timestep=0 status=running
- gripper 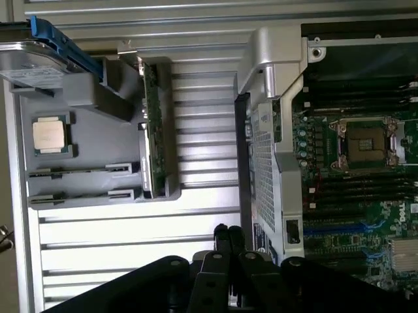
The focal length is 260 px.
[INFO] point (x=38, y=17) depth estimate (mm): 368
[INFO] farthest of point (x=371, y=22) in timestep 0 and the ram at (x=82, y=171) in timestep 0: ram at (x=82, y=171) in timestep 0
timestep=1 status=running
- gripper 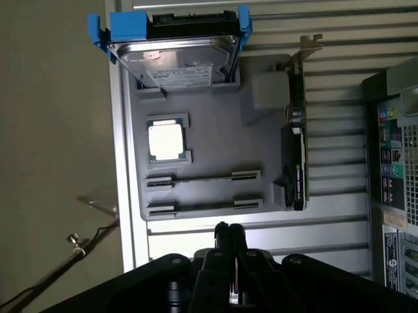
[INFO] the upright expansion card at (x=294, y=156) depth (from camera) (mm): 265
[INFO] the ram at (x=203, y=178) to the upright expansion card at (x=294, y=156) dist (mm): 121
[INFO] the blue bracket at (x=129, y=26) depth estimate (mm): 180
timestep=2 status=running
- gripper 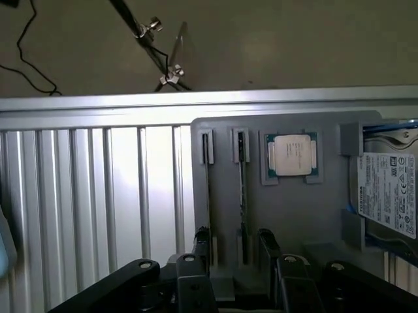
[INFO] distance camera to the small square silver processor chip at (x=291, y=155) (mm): 263
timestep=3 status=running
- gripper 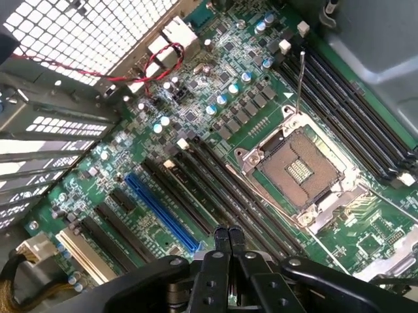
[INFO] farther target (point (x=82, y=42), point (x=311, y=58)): point (x=311, y=58)
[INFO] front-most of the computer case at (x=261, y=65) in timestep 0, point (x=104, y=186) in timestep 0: computer case at (x=261, y=65) in timestep 0
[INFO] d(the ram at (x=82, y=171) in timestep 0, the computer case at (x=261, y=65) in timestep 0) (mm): 269
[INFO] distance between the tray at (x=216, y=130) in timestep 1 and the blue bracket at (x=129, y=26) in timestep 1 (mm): 176
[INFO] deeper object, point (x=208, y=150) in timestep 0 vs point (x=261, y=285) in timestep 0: point (x=208, y=150) in timestep 0
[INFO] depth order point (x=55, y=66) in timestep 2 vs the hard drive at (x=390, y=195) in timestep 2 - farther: point (x=55, y=66) in timestep 2
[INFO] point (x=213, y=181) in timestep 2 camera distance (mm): 276
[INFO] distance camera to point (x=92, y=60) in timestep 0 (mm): 302
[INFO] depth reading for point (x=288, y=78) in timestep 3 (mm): 219
